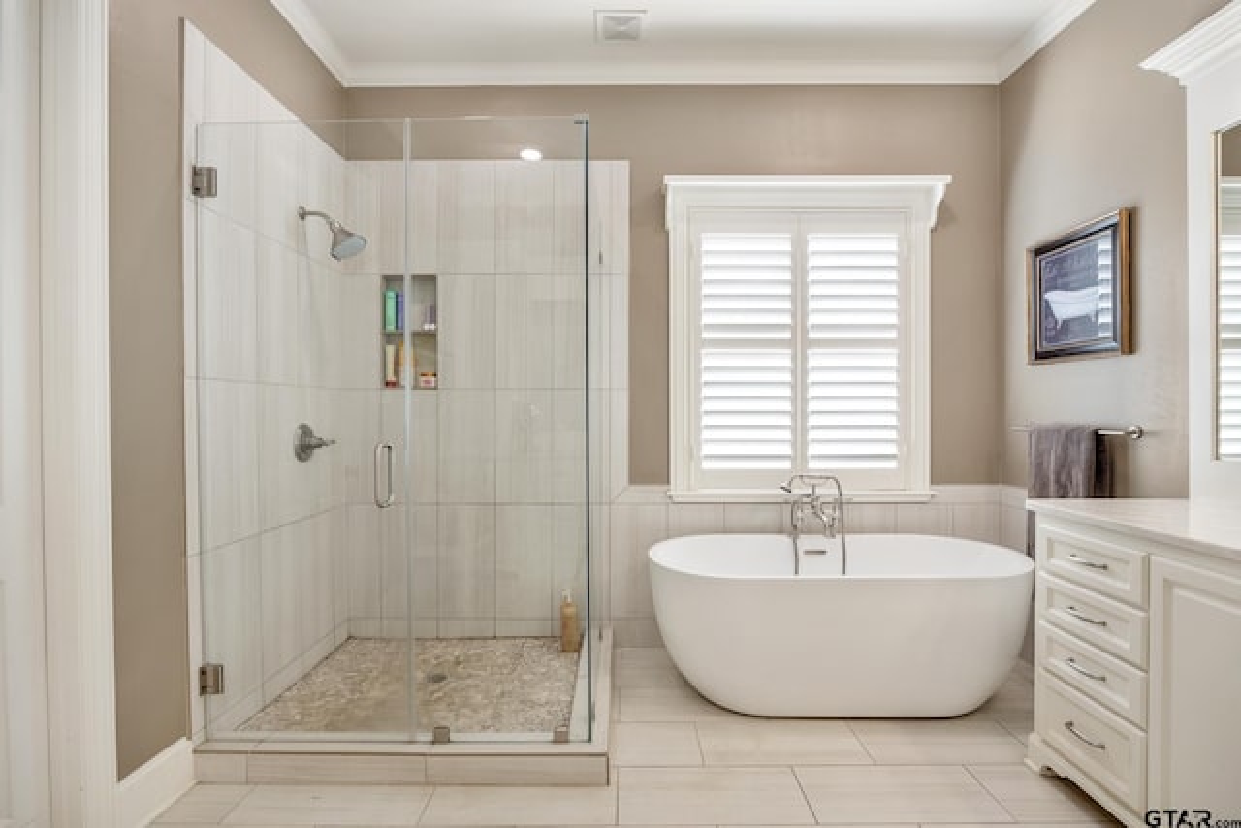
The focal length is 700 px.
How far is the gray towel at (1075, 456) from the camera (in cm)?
258.6
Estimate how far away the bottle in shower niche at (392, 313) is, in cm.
220.3
